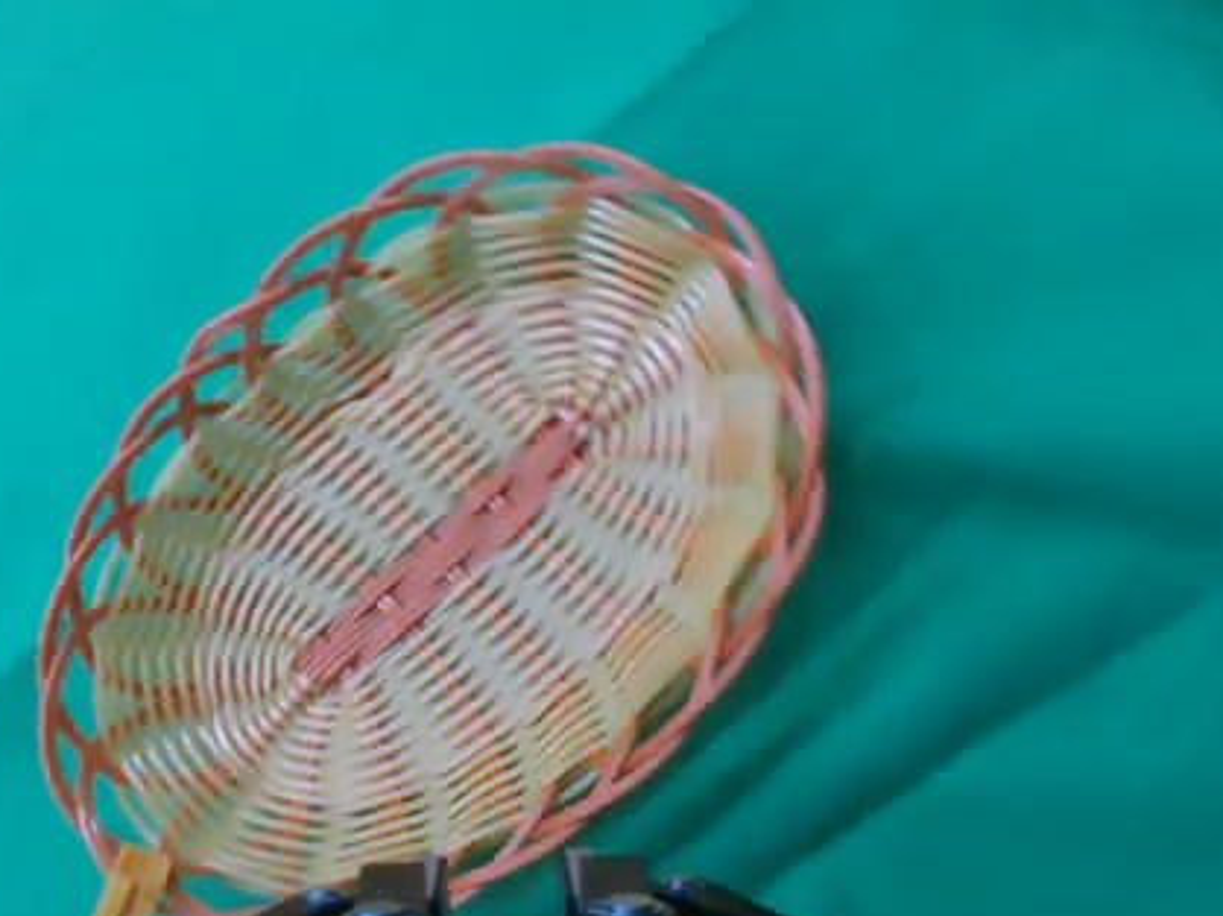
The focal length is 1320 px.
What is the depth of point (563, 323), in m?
0.32
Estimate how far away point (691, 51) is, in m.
0.31
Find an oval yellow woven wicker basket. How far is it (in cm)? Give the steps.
Pixel: (443, 539)
Edges: (176, 870), (709, 198)
Size in pixels = sqrt((709 - 176)^2 + (870 - 198)^2) = 858 px
Physical size ≈ 21.2 cm
Depth = focal length * physical size / size in pixels = 1320 * 21.2 / 858 = 32.6 cm
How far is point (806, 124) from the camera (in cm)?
30.7
